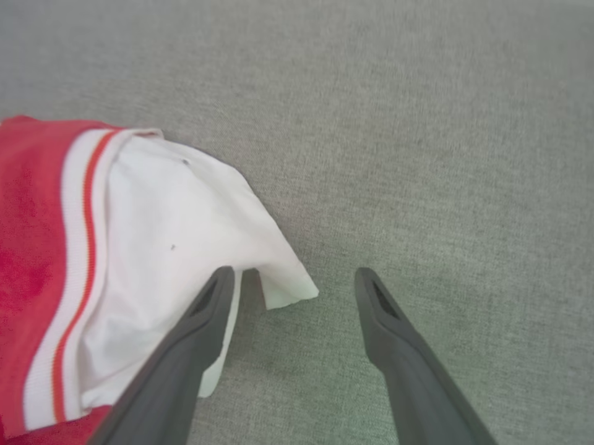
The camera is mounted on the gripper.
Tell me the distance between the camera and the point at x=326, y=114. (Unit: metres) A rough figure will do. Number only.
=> 0.17
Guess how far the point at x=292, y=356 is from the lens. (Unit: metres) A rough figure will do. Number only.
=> 0.14
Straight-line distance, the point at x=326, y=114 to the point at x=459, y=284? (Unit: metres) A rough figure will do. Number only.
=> 0.11
